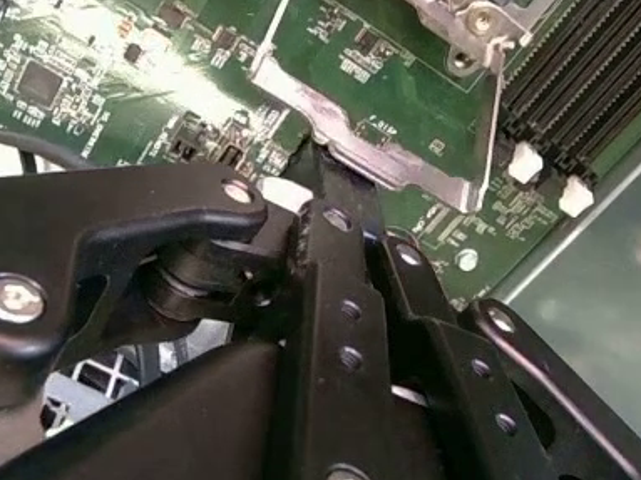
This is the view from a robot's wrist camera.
the spot at pixel (636, 323) compared to the thin levers at pixel (276, 20), nearer: The thin levers at pixel (276, 20).
farther target (the spot at pixel (99, 104), the cover at pixel (375, 158)): The spot at pixel (99, 104).
distance camera to the spot at pixel (266, 106): 19.6 centimeters.
estimated 3D distance, the cover at pixel (375, 158) to the thin levers at pixel (276, 20): 5.4 centimeters.
the spot at pixel (148, 179) distance from viewpoint: 10.3 centimeters.
depth of the spot at pixel (429, 216): 22.1 centimeters.
camera depth of the spot at pixel (205, 209): 10.5 centimeters.
the spot at pixel (636, 276) depth: 21.5 centimeters.
